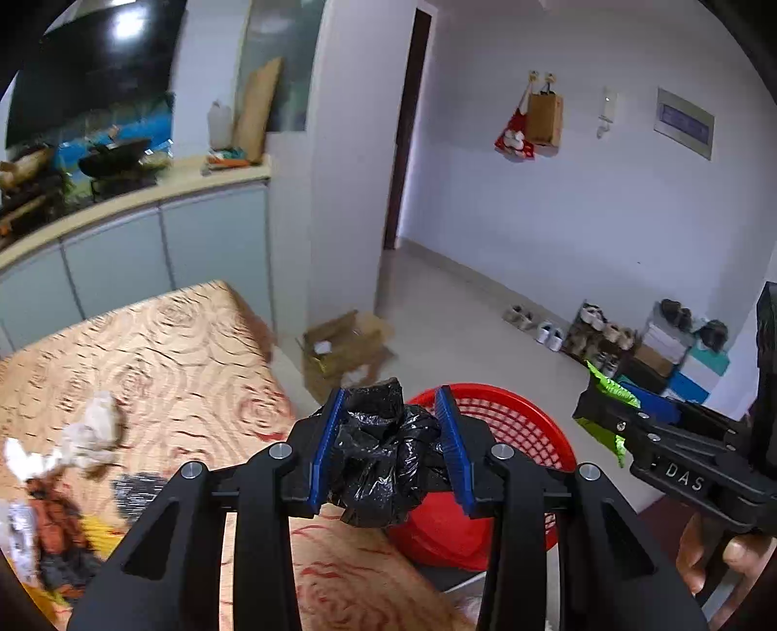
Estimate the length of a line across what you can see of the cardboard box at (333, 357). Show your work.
Actual size ≈ 34.1 cm
Endpoints: (302, 370), (388, 336)
Size in the image = √((388 − 302)² + (370 − 336)²) = 92 px
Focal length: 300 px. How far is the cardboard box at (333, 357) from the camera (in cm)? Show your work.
Depth = focal length × actual size ÷ size in the image = 300 × 34.1 ÷ 92 = 111.2 cm
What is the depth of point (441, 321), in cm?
164.4
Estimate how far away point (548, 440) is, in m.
0.283
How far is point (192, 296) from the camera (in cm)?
37.9
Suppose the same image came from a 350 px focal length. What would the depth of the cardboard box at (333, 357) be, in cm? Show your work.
Depth = focal length × actual size ÷ size in the image = 350 × 34.1 ÷ 92 = 129.7 cm
